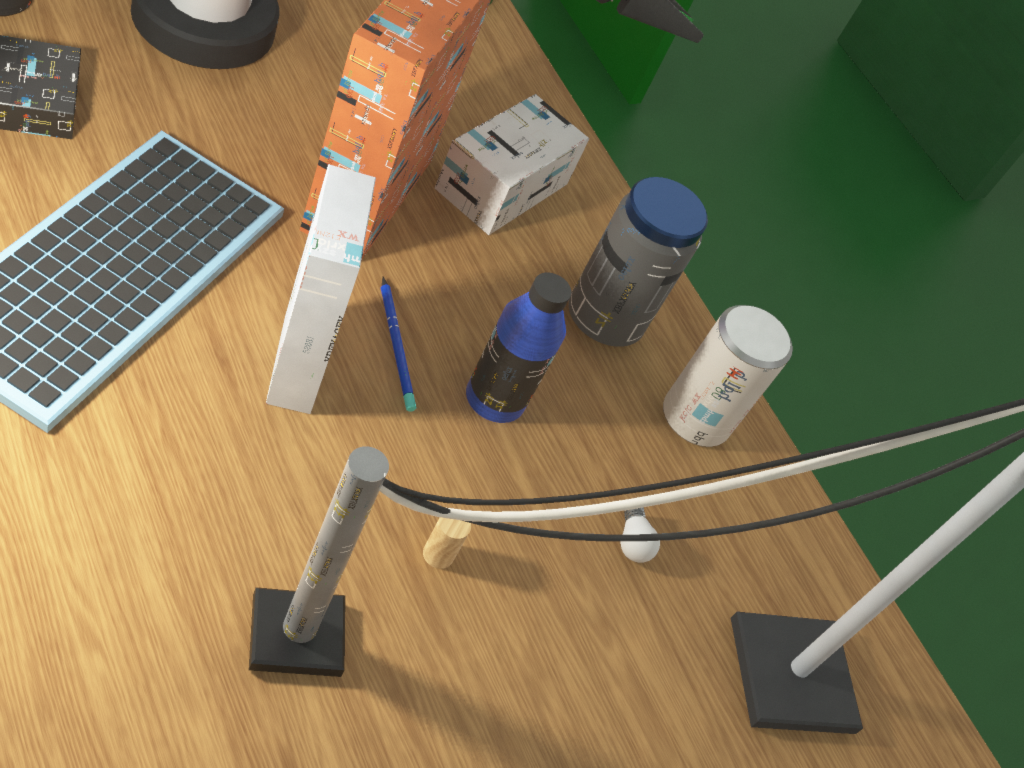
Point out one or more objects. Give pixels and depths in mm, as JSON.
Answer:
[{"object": "cylinder", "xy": [445, 542], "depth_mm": 935}, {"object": "bottle", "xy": [520, 350], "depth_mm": 994}]

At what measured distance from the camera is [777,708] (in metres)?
0.966

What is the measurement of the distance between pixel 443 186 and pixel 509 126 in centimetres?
8.3

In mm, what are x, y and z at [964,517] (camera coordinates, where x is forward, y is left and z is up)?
(819, -288, -85)

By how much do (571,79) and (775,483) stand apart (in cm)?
194.6

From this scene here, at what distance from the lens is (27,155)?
1.077 m

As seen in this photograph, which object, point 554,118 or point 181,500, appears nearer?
point 181,500

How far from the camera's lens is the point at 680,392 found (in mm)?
1098

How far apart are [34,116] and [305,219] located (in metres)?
0.239

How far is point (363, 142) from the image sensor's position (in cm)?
103.0

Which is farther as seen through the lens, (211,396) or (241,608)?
(211,396)

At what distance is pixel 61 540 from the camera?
88.2 cm

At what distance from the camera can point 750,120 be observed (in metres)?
3.030

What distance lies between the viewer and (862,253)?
112.59 inches

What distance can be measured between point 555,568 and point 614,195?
0.446m

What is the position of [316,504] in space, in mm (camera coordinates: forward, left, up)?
(963, 146, -90)

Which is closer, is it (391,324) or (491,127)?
(391,324)

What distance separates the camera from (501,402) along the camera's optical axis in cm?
104.4
